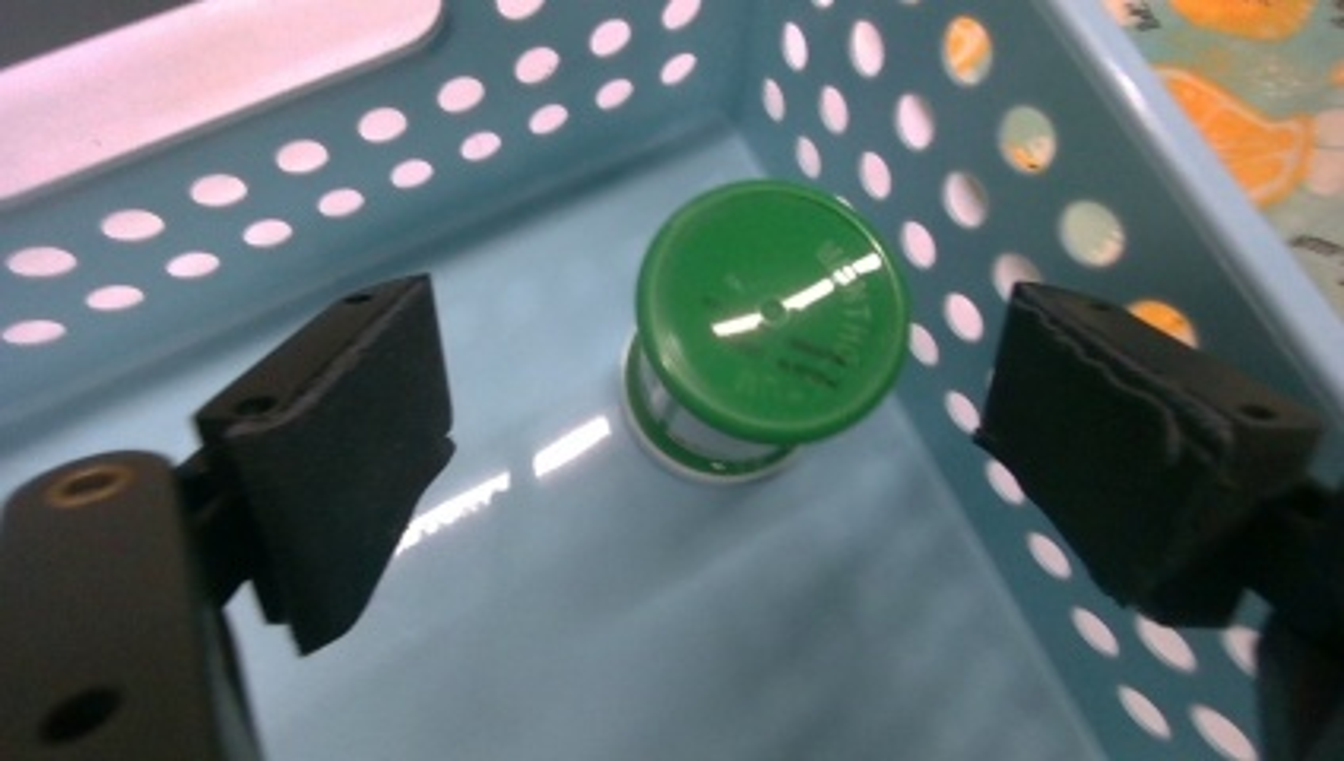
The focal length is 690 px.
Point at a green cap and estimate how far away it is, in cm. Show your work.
Location: (771, 305)
Opposite edges: (638, 312), (908, 312)
Span in pixels = 908 - 638 = 270 px
Actual span ≈ 3.9 cm
Depth = focal length × actual span / span in pixels = 690 × 3.9 / 270 = 10.0 cm
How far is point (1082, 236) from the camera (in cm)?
9.0
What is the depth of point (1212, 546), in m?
0.064
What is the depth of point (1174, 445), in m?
0.063
